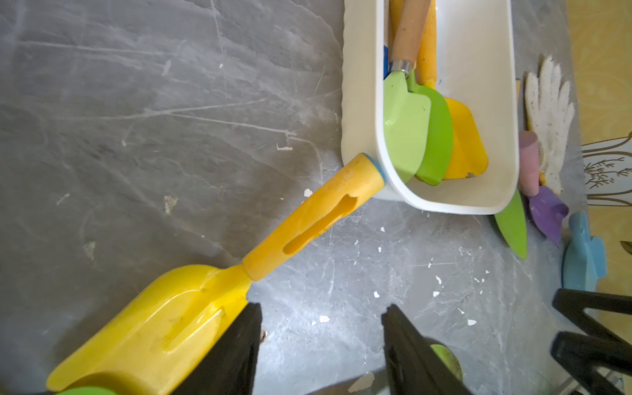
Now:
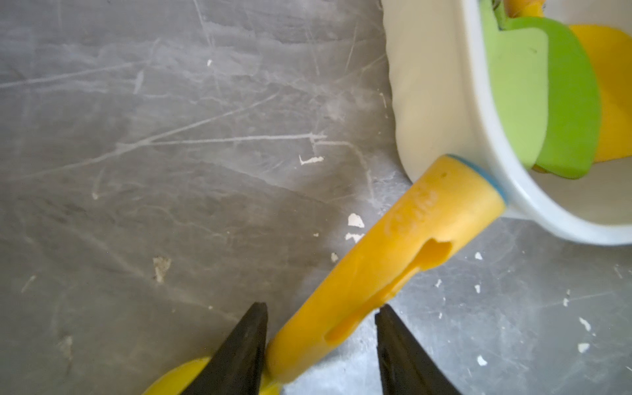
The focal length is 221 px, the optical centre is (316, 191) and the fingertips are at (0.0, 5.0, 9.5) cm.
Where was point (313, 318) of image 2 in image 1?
[280, 237]
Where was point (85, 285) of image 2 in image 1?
[109, 207]
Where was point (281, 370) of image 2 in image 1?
[254, 271]
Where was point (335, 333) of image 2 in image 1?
[289, 248]
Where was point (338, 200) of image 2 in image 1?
[299, 178]
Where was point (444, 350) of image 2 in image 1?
[354, 285]
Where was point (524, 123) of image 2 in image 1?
[412, 149]
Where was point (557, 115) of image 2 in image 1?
[430, 148]
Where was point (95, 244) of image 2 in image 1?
[120, 178]
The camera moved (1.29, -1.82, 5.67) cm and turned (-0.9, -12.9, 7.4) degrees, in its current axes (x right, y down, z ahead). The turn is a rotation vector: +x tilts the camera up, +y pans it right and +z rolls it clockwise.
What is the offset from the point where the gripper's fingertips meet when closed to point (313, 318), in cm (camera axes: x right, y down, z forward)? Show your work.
Match in image 1: (280, 237)
Lens distortion: small
With the camera's turn undone = (280, 237) rotated by (0.9, 12.9, -7.4) degrees = (336, 234)
Disparity in y = 234 - 318 = -84 px
Pixels from centre = 234 - 191 = 43 px
Depth = (focal length * move down - pixels from centre * move ahead) / disparity = (221 * (-1.82) - 43 * 5.67) / (-84) = (-402.22 - 243.81) / (-84) = -646.03 / (-84) = 7.7 cm
Right of the camera ≈ -0.1 cm
Down from the camera ≈ 4.2 cm
Offset = (right, down, depth) - fingertips = (-0.1, 4.2, 7.7) - (0.0, 5.0, 9.5) = (-0.1, -0.8, -1.8) cm
If I closed now, would that point be between the fingertips? maybe
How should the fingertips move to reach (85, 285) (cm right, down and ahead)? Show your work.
Match in image 1: (109, 207)
Lens distortion: small
With the camera's turn undone = (109, 207) rotated by (0.9, 12.9, -7.4) degrees = (190, 221)
Disparity in x = 190 - 85 = 105 px
Pixels from centre = 190 - 316 = -126 px
Depth = (focal length * move right - pixels from centre * move ahead) / disparity = (221 * 1.29 - (-126) * 5.67) / 105 = (285.09 - (-714.42)) / 105 = 999.51 / 105 = 9.5 cm
Right of the camera ≈ -10.0 cm
Down from the camera ≈ 3.8 cm
Offset = (right, down, depth) - fingertips = (-10.0, 3.8, 9.5) - (0.0, 5.0, 9.5) = (-10.0, -1.2, 0.0) cm
If I closed now, would that point be between the fingertips? no
